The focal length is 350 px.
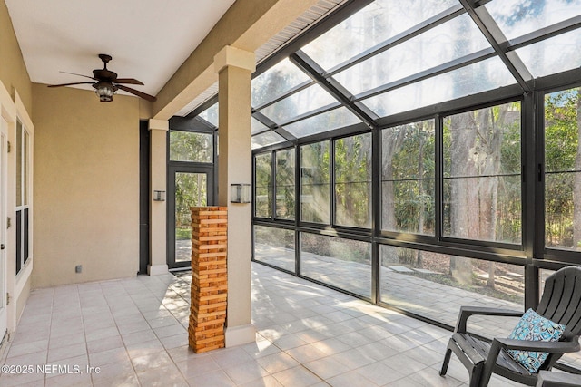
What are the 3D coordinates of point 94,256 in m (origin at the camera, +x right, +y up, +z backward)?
(-3.22, -1.03, -5.73)

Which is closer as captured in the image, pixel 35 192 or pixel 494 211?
pixel 494 211

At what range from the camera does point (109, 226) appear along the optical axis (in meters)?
5.83

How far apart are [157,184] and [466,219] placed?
5.01 metres

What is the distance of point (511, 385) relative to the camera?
2.61 metres

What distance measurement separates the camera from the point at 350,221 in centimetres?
508

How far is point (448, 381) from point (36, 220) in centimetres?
579

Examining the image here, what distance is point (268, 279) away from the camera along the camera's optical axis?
19.4ft

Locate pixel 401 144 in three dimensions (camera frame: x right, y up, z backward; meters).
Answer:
(1.37, 0.60, -4.29)

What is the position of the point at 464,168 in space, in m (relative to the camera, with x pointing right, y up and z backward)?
(1.81, 0.27, -3.63)

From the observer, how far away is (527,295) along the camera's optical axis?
3023mm

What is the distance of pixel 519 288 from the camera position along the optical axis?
316cm

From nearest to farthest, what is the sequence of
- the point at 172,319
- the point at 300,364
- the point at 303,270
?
1. the point at 300,364
2. the point at 172,319
3. the point at 303,270

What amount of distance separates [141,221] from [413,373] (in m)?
5.28

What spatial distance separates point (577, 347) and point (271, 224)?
5231mm

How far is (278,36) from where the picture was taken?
3.55 metres

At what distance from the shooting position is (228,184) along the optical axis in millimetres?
3299

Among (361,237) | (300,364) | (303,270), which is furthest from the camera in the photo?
(303,270)

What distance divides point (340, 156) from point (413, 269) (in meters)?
1.96

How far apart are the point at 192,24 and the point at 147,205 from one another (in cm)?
395

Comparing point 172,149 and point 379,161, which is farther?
point 172,149

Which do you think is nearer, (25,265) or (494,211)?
(494,211)

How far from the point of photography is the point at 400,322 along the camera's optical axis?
3920 mm
